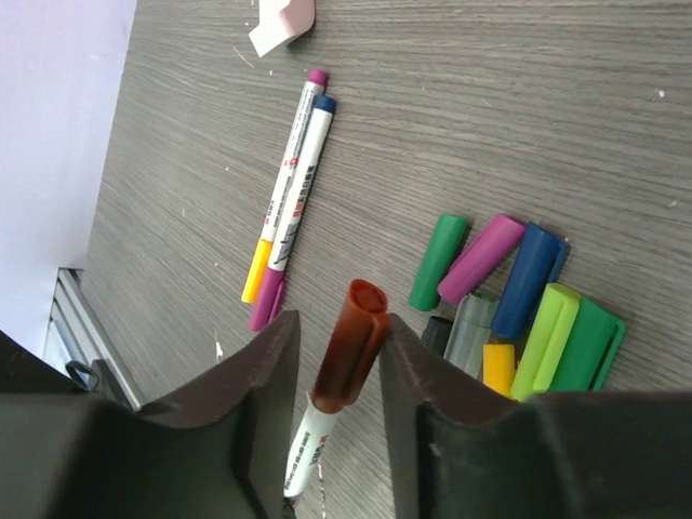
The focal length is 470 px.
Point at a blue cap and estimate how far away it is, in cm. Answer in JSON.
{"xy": [323, 103], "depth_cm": 24.6}
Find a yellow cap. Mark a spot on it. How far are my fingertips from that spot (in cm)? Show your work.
Where the fingertips would meet: pixel (336, 322), depth ≈ 14.9 cm
Yellow cap: pixel (264, 248), depth ≈ 27.4 cm
Ahead = object depth - fingertip depth = 27.4 - 14.9 = 12.5 cm
Right of the fingertips ≈ -4.4 cm
Down from the fingertips ≈ -2.8 cm
Straight-line distance = √(ahead² + right² + down²) = √(12.5² + (-4.4)² + (-2.8)²) = 13.5 cm
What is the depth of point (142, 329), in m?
0.421
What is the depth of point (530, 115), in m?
0.175
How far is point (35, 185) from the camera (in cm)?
56.5
